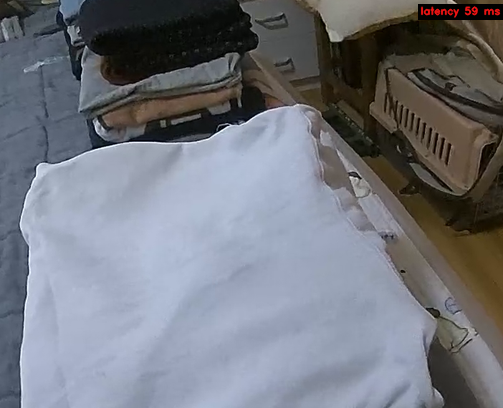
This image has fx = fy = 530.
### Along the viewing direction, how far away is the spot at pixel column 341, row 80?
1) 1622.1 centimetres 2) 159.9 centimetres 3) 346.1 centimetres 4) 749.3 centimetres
2

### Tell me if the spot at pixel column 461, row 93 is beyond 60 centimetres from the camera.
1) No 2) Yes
2

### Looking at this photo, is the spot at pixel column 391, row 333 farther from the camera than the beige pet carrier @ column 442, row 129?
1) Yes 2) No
2

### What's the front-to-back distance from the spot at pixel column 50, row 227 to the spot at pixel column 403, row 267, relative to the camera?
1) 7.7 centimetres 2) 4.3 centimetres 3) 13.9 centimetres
3

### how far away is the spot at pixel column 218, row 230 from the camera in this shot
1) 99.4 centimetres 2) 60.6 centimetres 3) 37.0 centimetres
3

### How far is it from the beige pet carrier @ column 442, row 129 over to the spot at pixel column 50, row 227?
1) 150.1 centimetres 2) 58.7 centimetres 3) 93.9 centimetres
3

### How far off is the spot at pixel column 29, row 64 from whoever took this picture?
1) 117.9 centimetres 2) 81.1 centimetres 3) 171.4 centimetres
1

